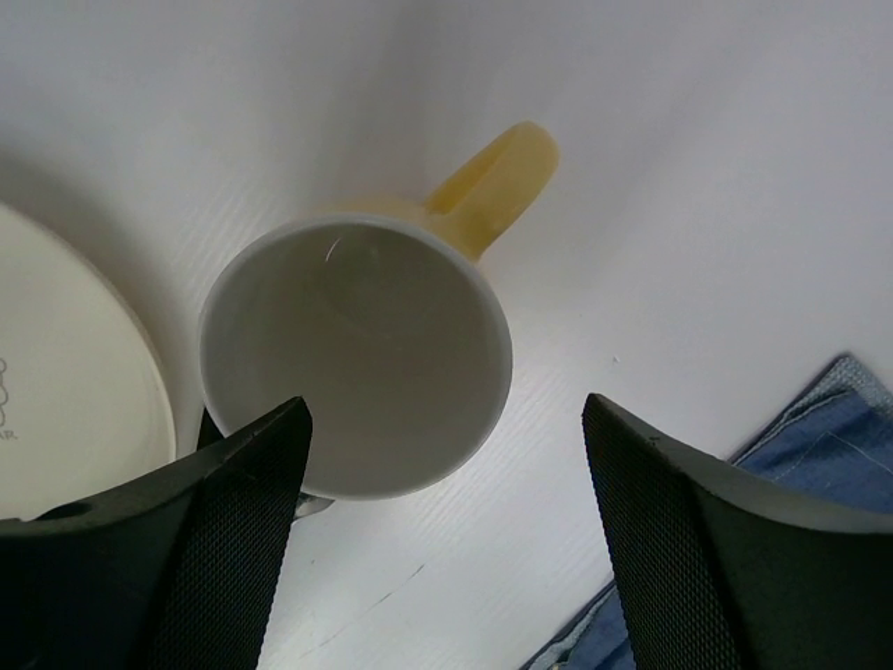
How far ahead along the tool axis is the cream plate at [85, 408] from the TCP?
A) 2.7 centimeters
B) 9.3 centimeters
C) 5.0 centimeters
C) 5.0 centimeters

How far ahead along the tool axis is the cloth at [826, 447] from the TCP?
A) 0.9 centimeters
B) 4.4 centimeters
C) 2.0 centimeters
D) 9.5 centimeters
B) 4.4 centimeters

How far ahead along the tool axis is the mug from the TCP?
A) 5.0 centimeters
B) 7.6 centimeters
B) 7.6 centimeters

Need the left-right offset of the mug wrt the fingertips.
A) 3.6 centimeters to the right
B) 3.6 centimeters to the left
B) 3.6 centimeters to the left

